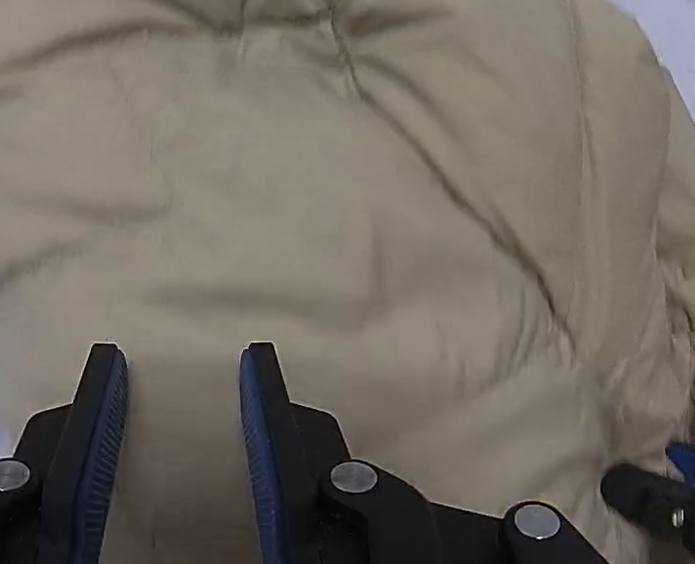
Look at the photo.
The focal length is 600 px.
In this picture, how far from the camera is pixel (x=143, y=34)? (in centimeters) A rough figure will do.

I'd estimate 17cm.

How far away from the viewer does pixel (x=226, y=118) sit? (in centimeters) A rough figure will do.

About 17cm.

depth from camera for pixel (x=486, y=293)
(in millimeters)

Its depth is about 187mm.

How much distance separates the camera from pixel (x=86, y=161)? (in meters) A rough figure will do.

I'd estimate 0.15m.

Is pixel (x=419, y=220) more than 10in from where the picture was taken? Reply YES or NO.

NO

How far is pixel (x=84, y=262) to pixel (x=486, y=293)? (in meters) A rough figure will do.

About 0.12m.

